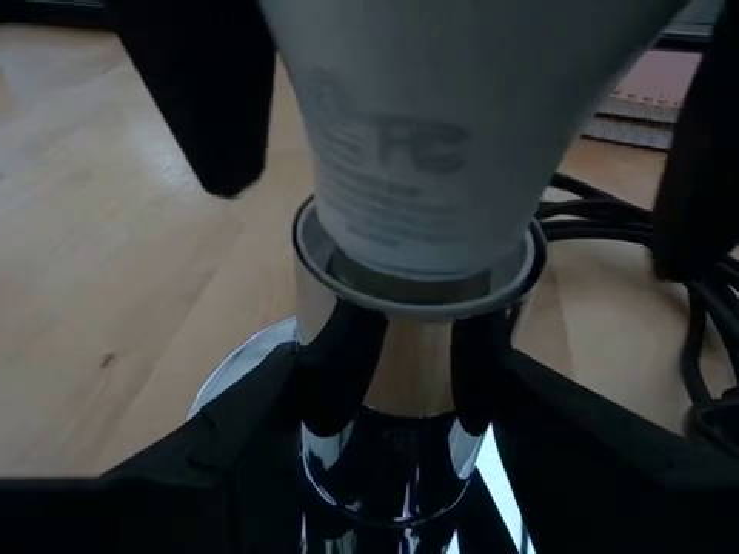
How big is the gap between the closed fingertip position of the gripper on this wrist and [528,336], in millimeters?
84

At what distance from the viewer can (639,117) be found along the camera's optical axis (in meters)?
0.30

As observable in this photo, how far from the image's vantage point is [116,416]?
0.460ft

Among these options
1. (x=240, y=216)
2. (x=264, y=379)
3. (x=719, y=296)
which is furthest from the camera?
(x=240, y=216)

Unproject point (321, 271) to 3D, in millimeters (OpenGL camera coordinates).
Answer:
(-8, 1, -80)

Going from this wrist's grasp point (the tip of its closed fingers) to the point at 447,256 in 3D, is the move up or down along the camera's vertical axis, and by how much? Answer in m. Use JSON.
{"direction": "up", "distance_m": 0.023}

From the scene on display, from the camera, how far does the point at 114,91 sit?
325 millimetres

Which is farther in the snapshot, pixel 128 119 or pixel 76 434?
pixel 128 119

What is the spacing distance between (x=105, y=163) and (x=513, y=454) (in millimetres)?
245

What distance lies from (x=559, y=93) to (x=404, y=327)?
1.58 inches

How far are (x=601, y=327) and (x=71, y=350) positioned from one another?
183 millimetres

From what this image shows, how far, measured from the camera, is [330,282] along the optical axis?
0.08 m

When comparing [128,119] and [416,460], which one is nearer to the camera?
[416,460]

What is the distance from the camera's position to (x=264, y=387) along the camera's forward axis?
0.267ft

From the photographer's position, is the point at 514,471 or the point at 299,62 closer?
the point at 299,62

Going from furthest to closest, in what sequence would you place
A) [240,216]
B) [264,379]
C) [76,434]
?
[240,216] → [76,434] → [264,379]

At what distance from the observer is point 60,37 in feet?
1.34

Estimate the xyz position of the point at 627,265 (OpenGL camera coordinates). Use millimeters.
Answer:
(108, 5, -213)

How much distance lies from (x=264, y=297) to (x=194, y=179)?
9.6 cm

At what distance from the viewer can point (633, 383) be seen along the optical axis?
6.45 inches

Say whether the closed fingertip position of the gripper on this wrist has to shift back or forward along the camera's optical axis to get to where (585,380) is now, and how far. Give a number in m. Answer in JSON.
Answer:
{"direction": "forward", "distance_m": 0.054}

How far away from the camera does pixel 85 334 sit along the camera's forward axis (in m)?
0.16

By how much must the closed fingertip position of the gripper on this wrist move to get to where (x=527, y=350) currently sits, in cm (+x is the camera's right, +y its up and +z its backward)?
(4.8, -0.5, -6.2)

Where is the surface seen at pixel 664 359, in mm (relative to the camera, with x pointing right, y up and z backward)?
(101, -28, -173)

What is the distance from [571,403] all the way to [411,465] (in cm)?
3.7

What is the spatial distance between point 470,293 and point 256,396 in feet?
0.12

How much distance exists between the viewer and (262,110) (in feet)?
0.26
